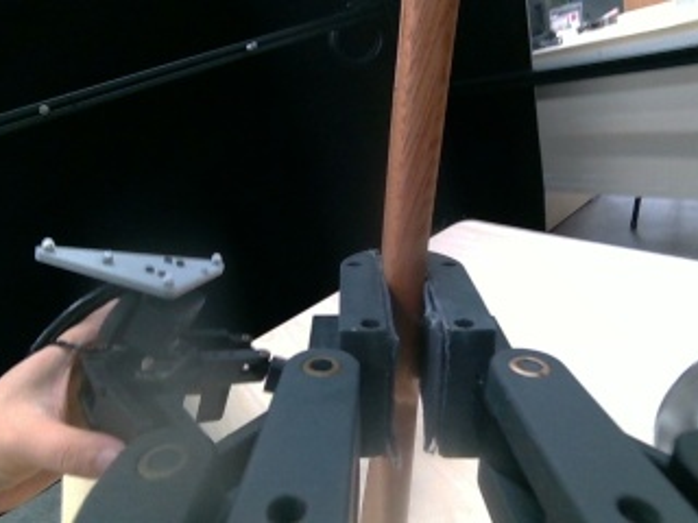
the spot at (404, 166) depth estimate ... 8.9 centimeters
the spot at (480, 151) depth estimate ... 140.6 centimeters
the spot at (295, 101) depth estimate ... 140.5 centimeters
